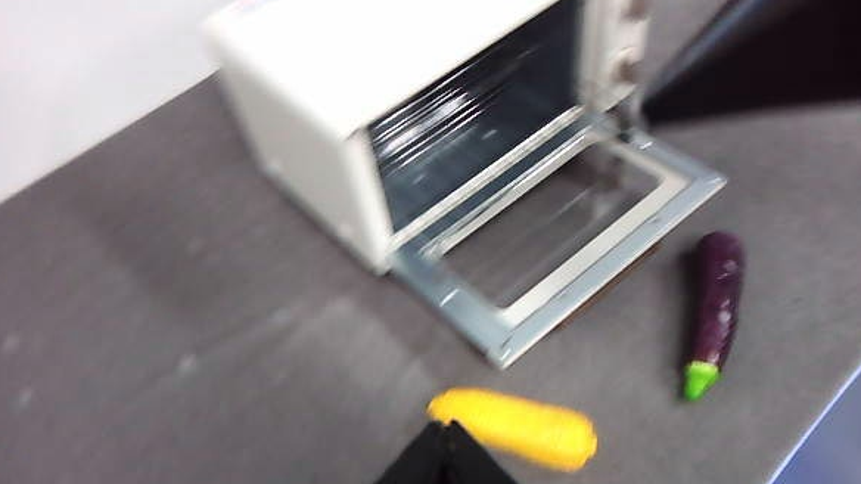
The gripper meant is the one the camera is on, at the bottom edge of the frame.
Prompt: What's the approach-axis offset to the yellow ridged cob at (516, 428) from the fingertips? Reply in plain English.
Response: Along the gripper's pointing direction, the yellow ridged cob at (516, 428) lies ahead of the fingertips by 347 mm.

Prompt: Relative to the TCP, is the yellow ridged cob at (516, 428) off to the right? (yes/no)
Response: yes

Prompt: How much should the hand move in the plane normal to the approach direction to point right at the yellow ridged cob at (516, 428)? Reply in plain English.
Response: Aligning the claw with the yellow ridged cob at (516, 428) in the end effector's frame takes 56 mm to the right and 198 mm down.

